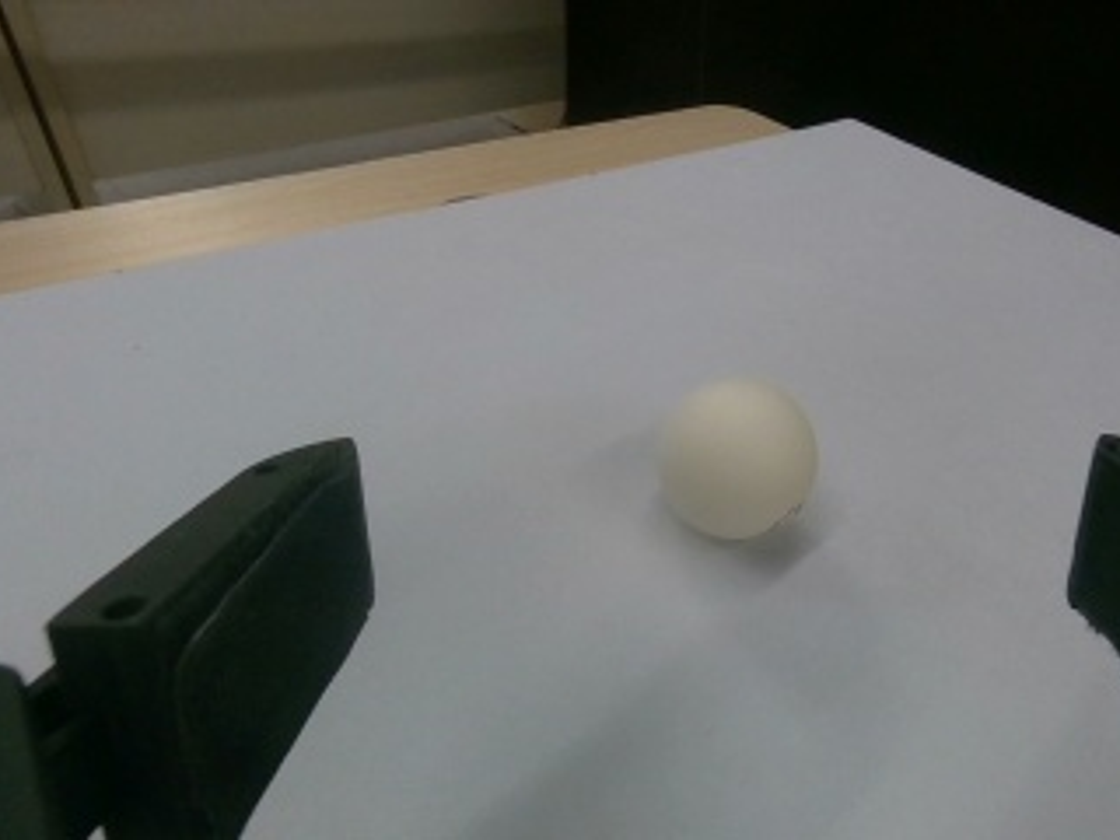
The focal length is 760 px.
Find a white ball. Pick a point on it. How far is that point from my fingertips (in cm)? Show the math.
Where the fingertips would meet: at (705, 470), depth ~ 11.4 cm
White ball: at (736, 435), depth ~ 17.3 cm
Ahead = object depth - fingertip depth = 17.3 - 11.4 = 5.9 cm
Right of the fingertips ~ 1.2 cm
Down from the fingertips ~ -0.4 cm
Straight-line distance = sqrt(ahead**2 + right**2 + down**2) = sqrt(5.9**2 + 1.2**2 + (-0.4)**2) = 6.0 cm
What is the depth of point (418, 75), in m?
1.36
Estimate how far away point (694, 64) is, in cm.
119.2
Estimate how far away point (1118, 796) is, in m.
0.15
